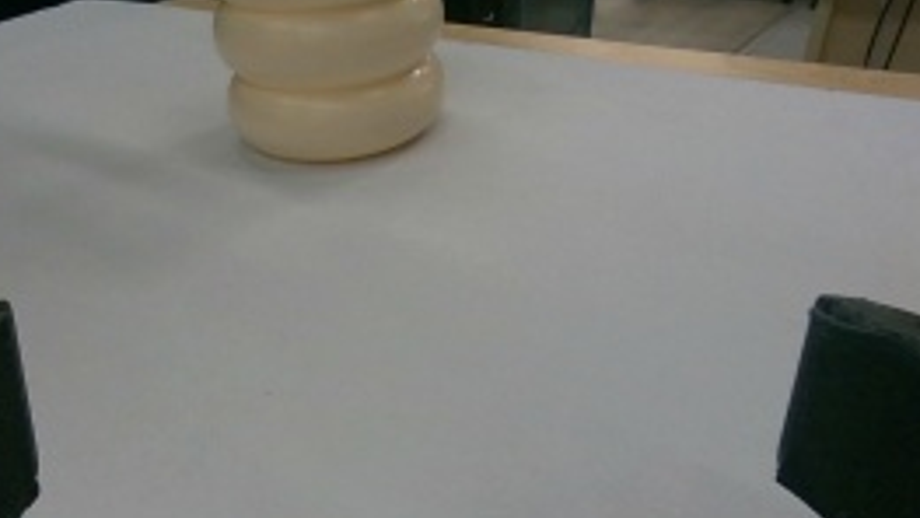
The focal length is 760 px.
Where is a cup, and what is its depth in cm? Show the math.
Position in the image: (323, 40)
Edge pixels: (215, 40), (439, 40)
Span in the image = 439 - 215 = 224 px
Real span ≈ 9.6 cm
Depth = focal length * real span / span in the image = 760 * 9.6 / 224 = 32.6 cm
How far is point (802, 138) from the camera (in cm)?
31.7
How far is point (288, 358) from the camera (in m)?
0.229
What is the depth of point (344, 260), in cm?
27.2
